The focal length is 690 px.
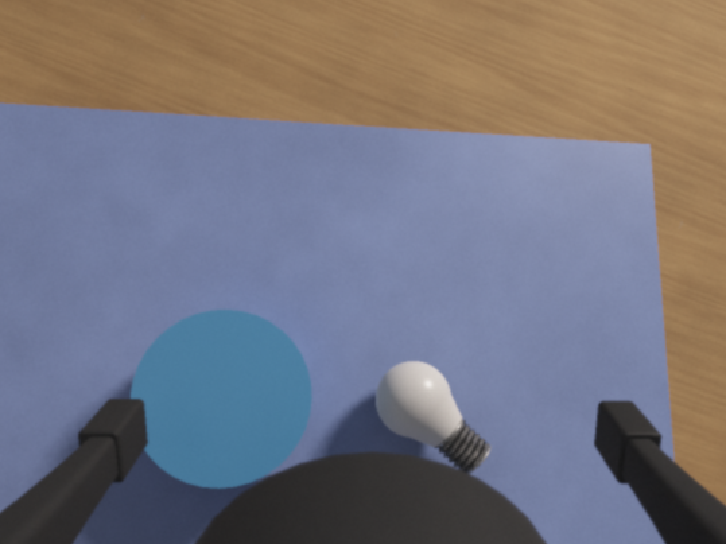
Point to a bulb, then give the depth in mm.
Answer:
[429,414], 216 mm

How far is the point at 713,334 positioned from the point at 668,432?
0.04 metres

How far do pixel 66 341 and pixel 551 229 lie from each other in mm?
176

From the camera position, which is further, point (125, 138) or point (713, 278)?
point (713, 278)

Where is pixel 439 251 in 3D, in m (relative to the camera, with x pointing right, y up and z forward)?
(0.028, 0.008, 0.253)

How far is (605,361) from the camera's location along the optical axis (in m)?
0.25

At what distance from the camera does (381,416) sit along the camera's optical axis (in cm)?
22.3

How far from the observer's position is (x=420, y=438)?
22.1 cm

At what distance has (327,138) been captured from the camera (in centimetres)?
25.6

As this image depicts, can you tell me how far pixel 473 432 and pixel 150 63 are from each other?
174 millimetres

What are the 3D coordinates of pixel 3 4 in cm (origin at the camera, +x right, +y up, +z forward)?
(-12.7, 9.5, 25.3)

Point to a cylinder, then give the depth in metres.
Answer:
(222,397), 0.210 metres

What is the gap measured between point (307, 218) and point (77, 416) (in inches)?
3.97

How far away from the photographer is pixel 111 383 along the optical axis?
0.23m

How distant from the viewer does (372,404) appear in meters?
0.24

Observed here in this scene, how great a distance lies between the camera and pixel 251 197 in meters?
0.25

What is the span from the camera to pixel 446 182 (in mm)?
258
